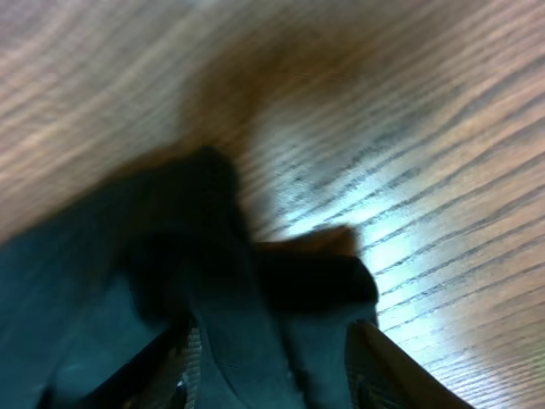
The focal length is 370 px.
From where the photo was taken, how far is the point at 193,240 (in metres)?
0.110

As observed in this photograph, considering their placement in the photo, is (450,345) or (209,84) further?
(450,345)

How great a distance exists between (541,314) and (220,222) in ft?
0.413

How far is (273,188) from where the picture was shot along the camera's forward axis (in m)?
0.116

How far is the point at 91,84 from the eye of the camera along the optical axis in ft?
0.333

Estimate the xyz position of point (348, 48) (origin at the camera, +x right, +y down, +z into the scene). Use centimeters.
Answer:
(2.0, -4.1, 9.6)

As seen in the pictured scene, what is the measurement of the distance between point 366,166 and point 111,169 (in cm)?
7.8

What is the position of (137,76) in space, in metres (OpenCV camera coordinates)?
(-0.037, -0.035, 0.100)

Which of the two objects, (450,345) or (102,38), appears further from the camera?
(450,345)

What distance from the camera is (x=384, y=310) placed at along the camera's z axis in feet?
0.458

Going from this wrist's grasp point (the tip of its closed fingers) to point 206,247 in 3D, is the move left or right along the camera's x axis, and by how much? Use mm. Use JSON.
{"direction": "left", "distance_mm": 19}

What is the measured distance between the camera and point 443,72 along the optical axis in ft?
0.321

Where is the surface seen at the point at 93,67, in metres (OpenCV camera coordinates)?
(-0.049, -0.037, 0.099)

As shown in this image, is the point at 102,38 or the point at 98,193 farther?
the point at 98,193

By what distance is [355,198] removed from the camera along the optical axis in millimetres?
117

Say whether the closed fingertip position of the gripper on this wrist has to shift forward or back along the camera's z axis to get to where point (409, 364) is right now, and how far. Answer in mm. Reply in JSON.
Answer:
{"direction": "back", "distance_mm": 27}

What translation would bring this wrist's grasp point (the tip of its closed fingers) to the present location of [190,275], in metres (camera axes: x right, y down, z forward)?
(-0.025, -0.013, 0.017)

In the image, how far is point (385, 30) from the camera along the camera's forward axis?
0.306 feet

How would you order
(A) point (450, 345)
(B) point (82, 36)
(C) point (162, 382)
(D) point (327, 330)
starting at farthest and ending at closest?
1. (A) point (450, 345)
2. (D) point (327, 330)
3. (B) point (82, 36)
4. (C) point (162, 382)

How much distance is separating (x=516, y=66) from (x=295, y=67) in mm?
58

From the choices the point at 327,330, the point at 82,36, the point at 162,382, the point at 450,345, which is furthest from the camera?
the point at 450,345

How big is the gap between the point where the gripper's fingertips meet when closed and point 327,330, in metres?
0.028

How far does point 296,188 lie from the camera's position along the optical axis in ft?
0.379

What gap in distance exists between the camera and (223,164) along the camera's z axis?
0.368ft

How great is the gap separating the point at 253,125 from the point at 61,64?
55mm

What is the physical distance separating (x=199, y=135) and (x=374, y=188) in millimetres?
56

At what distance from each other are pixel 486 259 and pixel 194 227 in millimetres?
100
